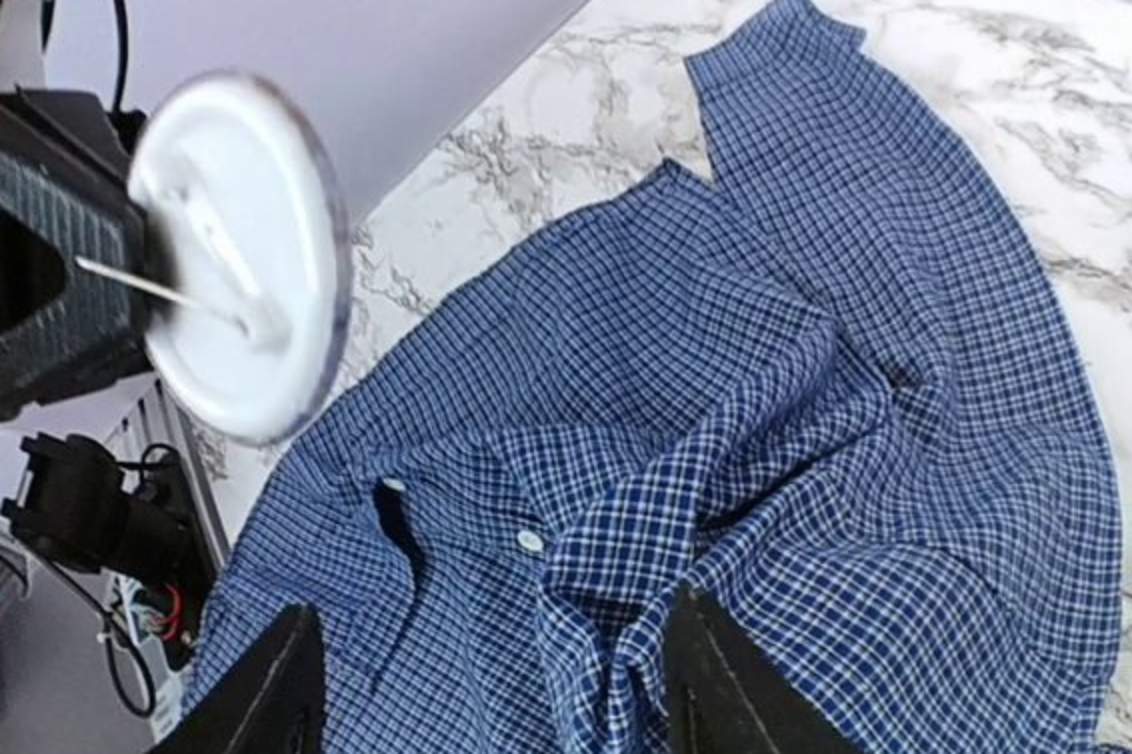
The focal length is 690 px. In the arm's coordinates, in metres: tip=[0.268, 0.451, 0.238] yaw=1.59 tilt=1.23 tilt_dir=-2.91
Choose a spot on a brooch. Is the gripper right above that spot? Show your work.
Brooch: at (247, 253)
Going straight down, the gripper lands at: (668, 688)
Offset right in the picture ≈ 0.005 m, after correcting for the viewing angle (in raw pixels, the point is left of the landing spot)
Offset up in the picture ≈ 0.026 m
Picture right, in the arm's axes = (cos(yaw), sin(yaw)) = (cos(1.59), sin(1.59)) = (-0.019, 1.000)
Picture up, in the arm's axes = (-sin(yaw), cos(yaw)) = (-1.000, -0.019)
Move = offset right × picture right + offset up × picture up = 0.005 × (-0.019, 1.000) + 0.026 × (-1.000, -0.019) = (-0.026, 0.005) m
Goal = tip + move = (0.268, 0.451) + (-0.026, 0.005) = (0.242, 0.456) m
Length of the move = √((-0.026)² + 0.005²) = 0.026 m
Lined up (within 0.02 m)? 0.026 ≥ 0.02, so no
